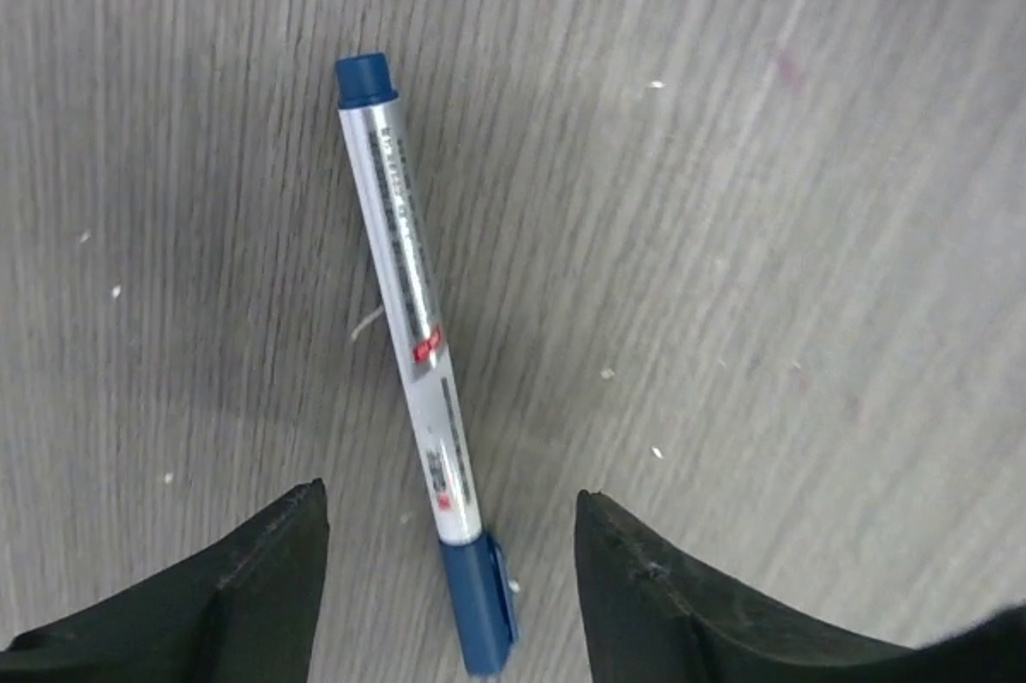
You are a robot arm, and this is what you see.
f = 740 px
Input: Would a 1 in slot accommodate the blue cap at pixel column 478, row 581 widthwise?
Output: yes
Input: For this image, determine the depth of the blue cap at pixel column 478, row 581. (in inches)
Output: The depth is 7 in.
